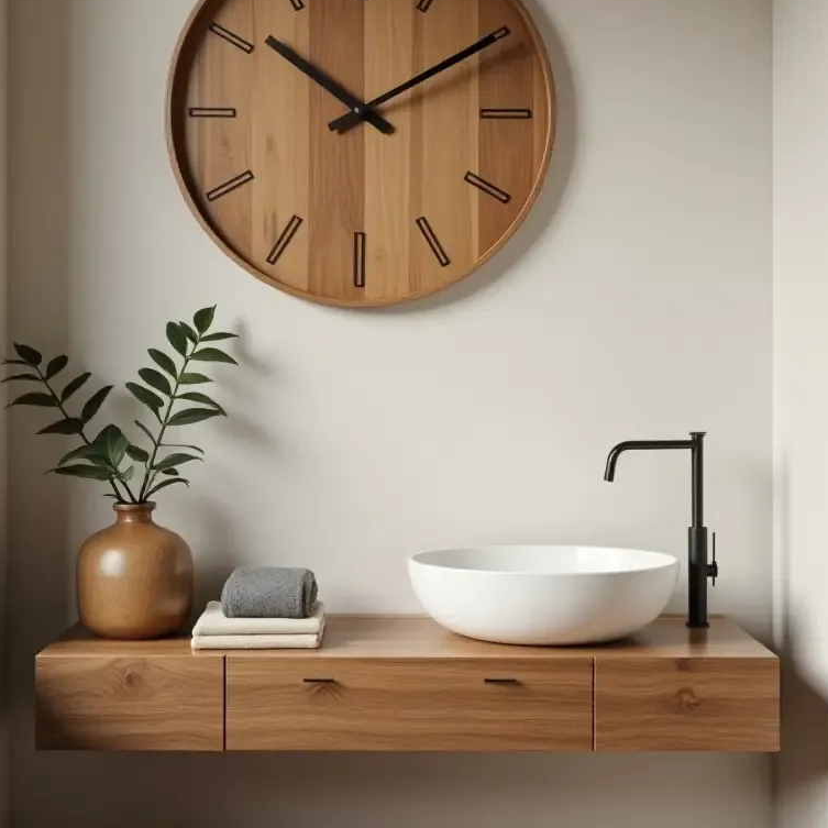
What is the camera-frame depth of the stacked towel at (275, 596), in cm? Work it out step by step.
Opposite edges: (221, 592), (317, 594)
Actual size across the view ≈ 16.0 cm
Size in the image = sqrt((317 - 221)^2 + (594 - 592)^2) = 96 px
Focal length ≈ 1450 px
Distance from the camera = focal length * actual size / size in the image = 1450 * 16.0 / 96 = 241.7 cm
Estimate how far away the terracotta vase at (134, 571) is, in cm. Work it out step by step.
Opposite edges: (134, 504), (134, 639)
Actual size across the view ≈ 23.3 cm
Size in the image = 639 - 504 = 135 px
Distance from the camera = focal length * actual size / size in the image = 1450 * 23.3 / 135 = 250.3 cm
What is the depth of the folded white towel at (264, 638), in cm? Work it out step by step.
Opposite edges: (190, 640), (321, 639)
Actual size across the view ≈ 21.7 cm
Size in the image = sqrt((321 - 190)^2 + (640 - 639)^2) = 131 px
Distance from the camera = focal length * actual size / size in the image = 1450 * 21.7 / 131 = 240.2 cm
